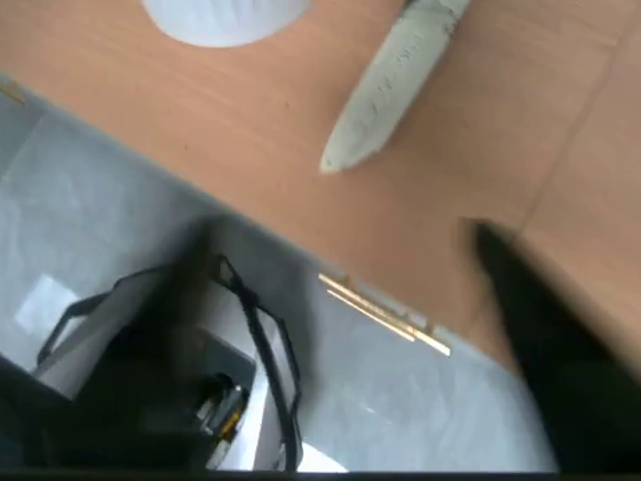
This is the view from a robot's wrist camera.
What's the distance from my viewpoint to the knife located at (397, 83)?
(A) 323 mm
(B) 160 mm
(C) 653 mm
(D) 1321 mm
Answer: (A)
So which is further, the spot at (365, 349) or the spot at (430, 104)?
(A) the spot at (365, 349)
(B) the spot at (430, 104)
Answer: (A)
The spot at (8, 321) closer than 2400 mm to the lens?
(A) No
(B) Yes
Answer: (B)
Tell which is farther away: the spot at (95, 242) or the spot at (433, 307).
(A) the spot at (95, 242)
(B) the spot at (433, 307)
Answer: (A)
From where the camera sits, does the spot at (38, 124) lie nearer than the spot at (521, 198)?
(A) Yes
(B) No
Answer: (B)
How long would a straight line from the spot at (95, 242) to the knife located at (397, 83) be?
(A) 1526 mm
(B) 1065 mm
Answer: (B)
